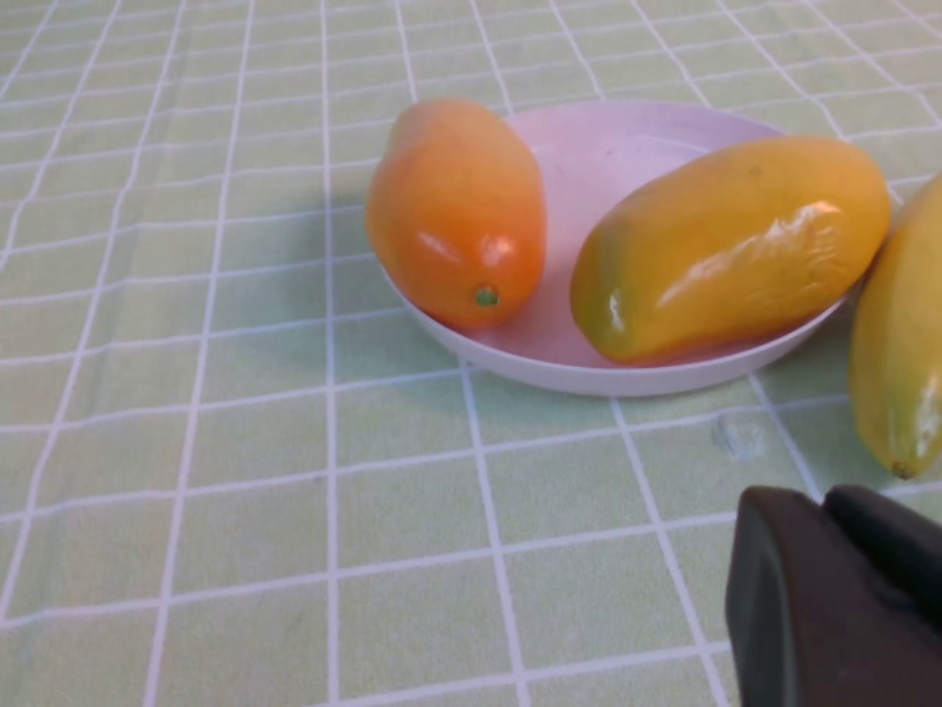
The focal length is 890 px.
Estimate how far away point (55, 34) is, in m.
0.59
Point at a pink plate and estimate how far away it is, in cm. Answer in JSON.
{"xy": [617, 139], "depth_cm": 40.5}
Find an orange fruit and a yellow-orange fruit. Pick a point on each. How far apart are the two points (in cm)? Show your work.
Orange fruit: pixel (458, 208), depth ≈ 28.5 cm
Yellow-orange fruit: pixel (730, 242), depth ≈ 27.0 cm
Offset in the image plane ≈ 8.4 cm
Depth offset = 28.5 - 27.0 = 1.5 cm
Total distance = √(offset in the image plane² + depth offset²) = √(8.4² + 1.5²) = 8.5 cm
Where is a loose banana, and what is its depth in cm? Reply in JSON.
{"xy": [900, 355], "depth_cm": 24.5}
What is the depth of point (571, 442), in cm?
28.5
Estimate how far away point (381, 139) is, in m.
0.45
